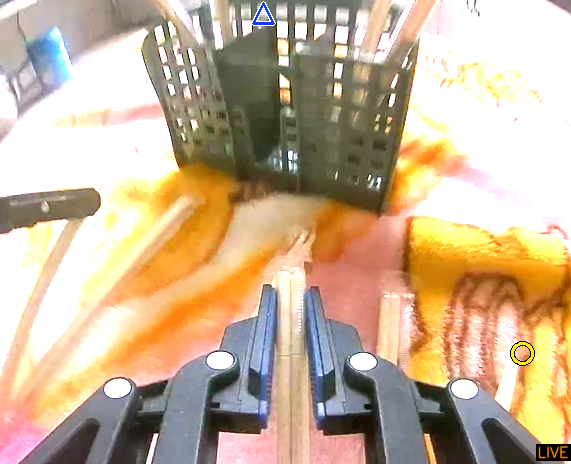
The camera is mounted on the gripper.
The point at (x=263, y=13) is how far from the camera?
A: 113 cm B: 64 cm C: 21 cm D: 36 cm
C
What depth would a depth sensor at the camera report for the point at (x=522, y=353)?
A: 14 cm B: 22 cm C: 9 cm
A
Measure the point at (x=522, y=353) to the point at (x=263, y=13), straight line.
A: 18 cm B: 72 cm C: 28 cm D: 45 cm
C
